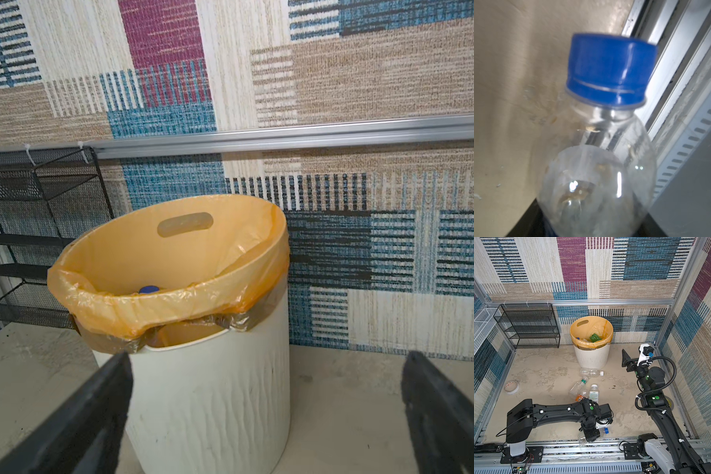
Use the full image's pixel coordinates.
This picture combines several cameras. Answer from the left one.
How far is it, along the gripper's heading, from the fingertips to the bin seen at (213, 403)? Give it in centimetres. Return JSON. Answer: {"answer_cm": 13.6}
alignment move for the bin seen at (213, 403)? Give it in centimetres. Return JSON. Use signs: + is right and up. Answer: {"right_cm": -5.4, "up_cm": -23.4}
